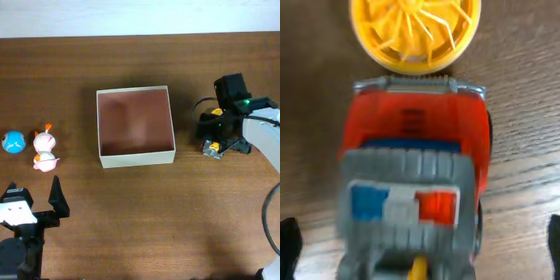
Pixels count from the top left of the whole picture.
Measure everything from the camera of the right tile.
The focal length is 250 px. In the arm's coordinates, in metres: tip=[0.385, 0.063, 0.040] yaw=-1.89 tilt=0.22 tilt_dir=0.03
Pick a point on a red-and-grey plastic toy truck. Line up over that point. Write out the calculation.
Red-and-grey plastic toy truck: pixel (413, 156)
Where the gripper would land: (416, 231)
Offset right in the picture ≈ 0.000 m
Offset up in the picture ≈ 0.034 m
Picture right, in the arm's axes = (cos(yaw), sin(yaw)) = (cos(-1.89), sin(-1.89)) = (-0.314, -0.949)
Picture up, in the arm's axes = (-sin(yaw), cos(yaw)) = (0.949, -0.314)
Move = offset right * picture right + offset up * picture up = 0.000 * (-0.314, -0.949) + 0.034 * (0.949, -0.314) = (0.032, -0.011) m
Goal = tip + move = (0.385, 0.063) + (0.032, -0.011) = (0.417, 0.052) m
Length of the move = sqrt(0.032^2 + (-0.011)^2) = 0.034 m
Lined up already (within 0.02 m)? 0.034 >= 0.02, so no
